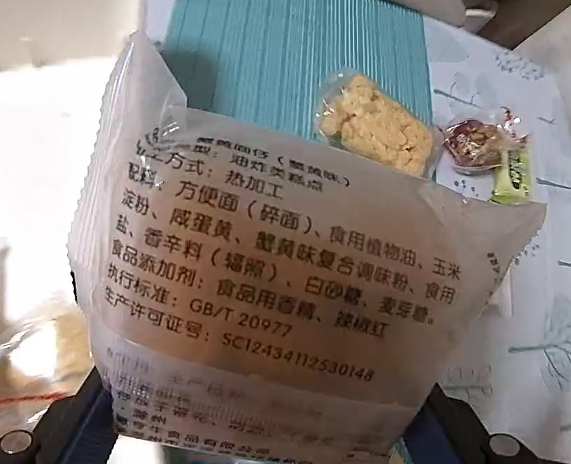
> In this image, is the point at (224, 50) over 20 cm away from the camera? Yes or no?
yes
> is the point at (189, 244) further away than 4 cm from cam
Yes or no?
yes
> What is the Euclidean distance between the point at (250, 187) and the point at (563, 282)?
41.0 cm
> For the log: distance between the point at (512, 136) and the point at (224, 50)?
25.9 cm
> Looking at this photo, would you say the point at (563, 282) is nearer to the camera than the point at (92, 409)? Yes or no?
no
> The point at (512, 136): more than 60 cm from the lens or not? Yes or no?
no
